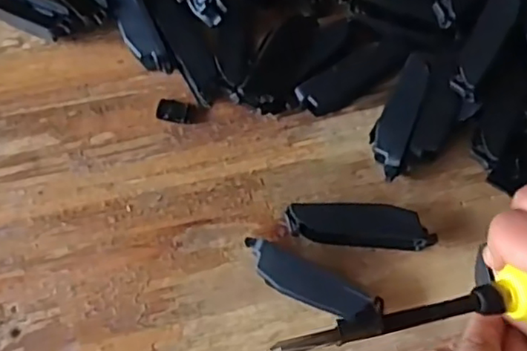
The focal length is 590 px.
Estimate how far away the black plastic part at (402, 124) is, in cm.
32.4
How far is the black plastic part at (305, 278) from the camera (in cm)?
29.1
